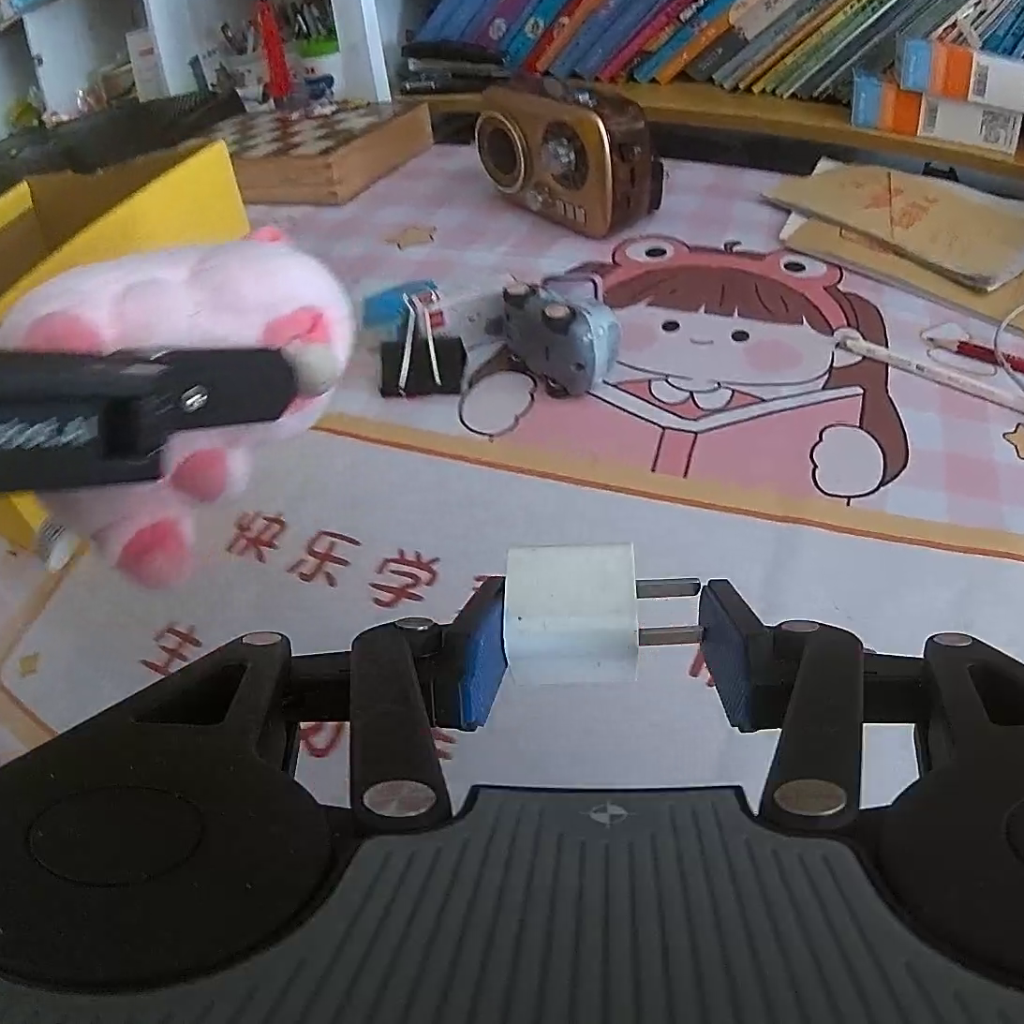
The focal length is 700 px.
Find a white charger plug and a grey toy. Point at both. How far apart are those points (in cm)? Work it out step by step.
White charger plug: pixel (571, 611), depth ~ 12.8 cm
Grey toy: pixel (558, 334), depth ~ 30.6 cm
Difference across the image ~ 7.7 cm
Depth difference = 30.6 - 12.8 = 17.8 cm
Distance = sqrt(difference across the image**2 + depth difference**2) = sqrt(7.7**2 + 17.8**2) = 19.4 cm
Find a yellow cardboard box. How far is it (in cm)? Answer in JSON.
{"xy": [132, 200], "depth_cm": 27.2}
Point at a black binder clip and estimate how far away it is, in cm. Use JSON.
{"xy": [419, 360], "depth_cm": 32.9}
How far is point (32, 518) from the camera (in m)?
0.235
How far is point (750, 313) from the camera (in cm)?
37.5
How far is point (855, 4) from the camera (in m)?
0.489
